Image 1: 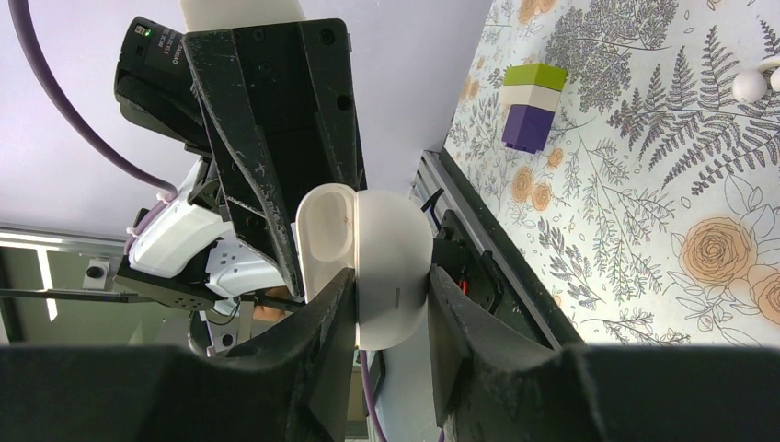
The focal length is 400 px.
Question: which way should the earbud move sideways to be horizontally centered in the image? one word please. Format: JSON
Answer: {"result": "left"}

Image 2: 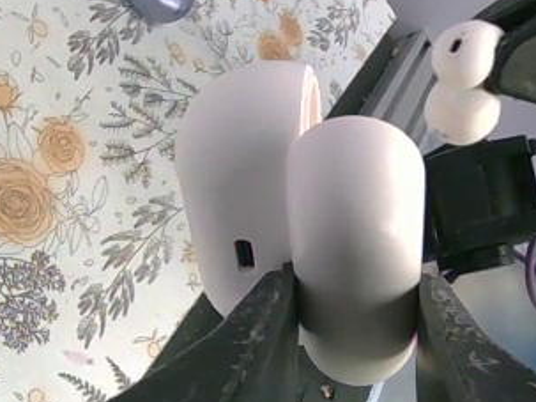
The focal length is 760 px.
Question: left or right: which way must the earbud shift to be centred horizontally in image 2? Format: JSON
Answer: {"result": "left"}

